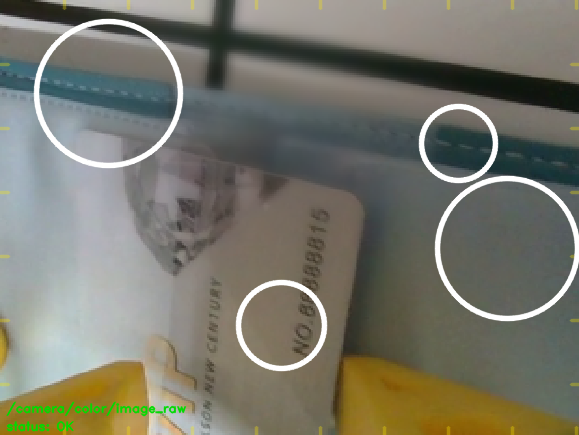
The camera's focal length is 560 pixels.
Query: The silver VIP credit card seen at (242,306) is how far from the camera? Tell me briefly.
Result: It's about 3.7 in away.
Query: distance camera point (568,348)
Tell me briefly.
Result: That's 3.5 in.
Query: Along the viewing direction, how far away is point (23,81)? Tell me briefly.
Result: About 4.0 in.
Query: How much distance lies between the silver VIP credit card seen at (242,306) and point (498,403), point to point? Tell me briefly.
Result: I'd say 1.6 in.
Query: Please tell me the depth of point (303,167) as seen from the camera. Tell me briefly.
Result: Point (303,167) sits about 3.6 in away.
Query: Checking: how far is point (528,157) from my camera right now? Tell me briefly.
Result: 3.3 in, roughly.
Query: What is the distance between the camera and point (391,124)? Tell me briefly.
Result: 3.5 in from the camera.
